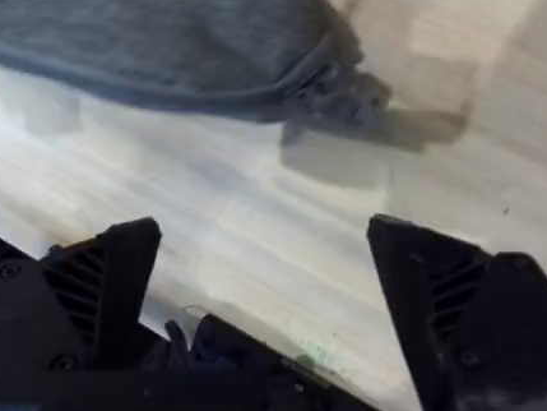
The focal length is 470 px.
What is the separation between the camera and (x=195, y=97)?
0.23 metres

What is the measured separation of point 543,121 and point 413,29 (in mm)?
79

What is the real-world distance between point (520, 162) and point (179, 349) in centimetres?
31.7

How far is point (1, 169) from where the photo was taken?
42.8cm

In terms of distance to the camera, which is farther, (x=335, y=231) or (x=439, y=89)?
(x=335, y=231)

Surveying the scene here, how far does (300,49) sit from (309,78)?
0.01 meters

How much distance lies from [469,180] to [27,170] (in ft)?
1.19

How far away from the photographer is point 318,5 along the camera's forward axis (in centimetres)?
24.7

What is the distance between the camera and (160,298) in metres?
0.43

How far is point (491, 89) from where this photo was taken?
23.7 cm

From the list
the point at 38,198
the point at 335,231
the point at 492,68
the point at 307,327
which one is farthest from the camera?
the point at 38,198

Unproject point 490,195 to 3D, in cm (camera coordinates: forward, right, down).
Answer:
(26.4, 12.1, -0.5)

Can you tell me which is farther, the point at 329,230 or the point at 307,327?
the point at 307,327

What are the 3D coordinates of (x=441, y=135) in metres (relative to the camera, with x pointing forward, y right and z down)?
(0.258, 0.092, -0.038)

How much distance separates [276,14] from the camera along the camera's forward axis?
229 mm

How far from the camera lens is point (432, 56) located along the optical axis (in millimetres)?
239

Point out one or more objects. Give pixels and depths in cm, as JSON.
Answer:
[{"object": "bag", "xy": [130, 33], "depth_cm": 23.3}]

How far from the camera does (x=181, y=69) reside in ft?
0.75
